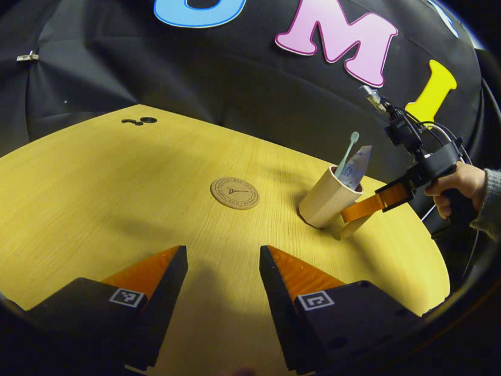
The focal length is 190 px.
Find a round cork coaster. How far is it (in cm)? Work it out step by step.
Pixel: (235, 192)
Edge pixels: (210, 187), (259, 199)
Apparent span = sqrt((259 - 210)^2 + (199 - 187)^2) = 50 px
Actual span: about 8.9 cm
Distance = focal length * actual span / apparent span = 190 * 8.9 / 50 = 33.8 cm
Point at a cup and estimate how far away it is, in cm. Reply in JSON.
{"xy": [325, 198], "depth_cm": 27.4}
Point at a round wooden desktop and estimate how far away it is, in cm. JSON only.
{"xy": [82, 201], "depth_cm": 21.7}
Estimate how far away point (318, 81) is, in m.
0.47
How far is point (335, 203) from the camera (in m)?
0.26
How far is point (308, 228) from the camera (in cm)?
28.8
